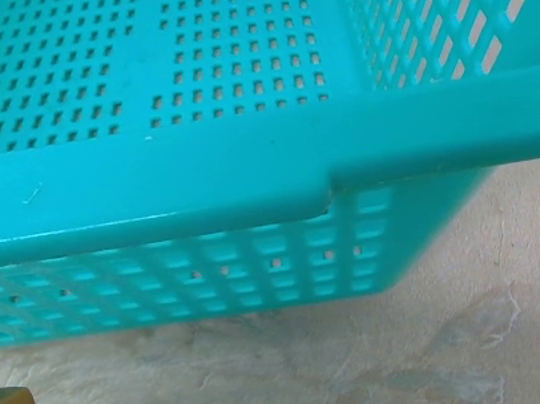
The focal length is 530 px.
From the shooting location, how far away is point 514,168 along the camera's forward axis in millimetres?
190

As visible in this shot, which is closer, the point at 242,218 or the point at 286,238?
the point at 242,218

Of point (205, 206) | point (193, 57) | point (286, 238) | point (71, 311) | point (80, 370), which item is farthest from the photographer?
point (193, 57)

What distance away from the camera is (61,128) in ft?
0.77

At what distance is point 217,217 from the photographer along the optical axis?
0.205 feet

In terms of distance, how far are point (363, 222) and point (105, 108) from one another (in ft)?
0.55

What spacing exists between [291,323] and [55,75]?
0.580 ft

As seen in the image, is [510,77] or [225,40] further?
[225,40]

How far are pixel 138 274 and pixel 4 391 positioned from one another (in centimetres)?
3.6

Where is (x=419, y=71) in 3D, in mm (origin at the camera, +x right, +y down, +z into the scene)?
(46, -40, 160)

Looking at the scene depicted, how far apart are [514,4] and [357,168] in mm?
81

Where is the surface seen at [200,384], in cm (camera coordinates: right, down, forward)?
(-2.1, 5.5, 15.6)

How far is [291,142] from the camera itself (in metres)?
0.06

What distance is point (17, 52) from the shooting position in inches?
10.84

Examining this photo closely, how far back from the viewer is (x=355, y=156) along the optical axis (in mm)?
63

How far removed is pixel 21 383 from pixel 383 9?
177mm

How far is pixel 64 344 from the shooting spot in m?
0.17

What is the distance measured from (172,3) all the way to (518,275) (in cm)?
22.1

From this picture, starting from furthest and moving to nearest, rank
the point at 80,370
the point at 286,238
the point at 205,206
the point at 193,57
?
the point at 193,57
the point at 80,370
the point at 286,238
the point at 205,206

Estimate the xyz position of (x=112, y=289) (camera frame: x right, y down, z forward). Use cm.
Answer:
(-3.7, 2.1, 12.5)

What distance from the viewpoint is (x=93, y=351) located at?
0.17m

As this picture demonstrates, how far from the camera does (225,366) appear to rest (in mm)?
159

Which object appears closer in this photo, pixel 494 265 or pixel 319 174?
pixel 319 174
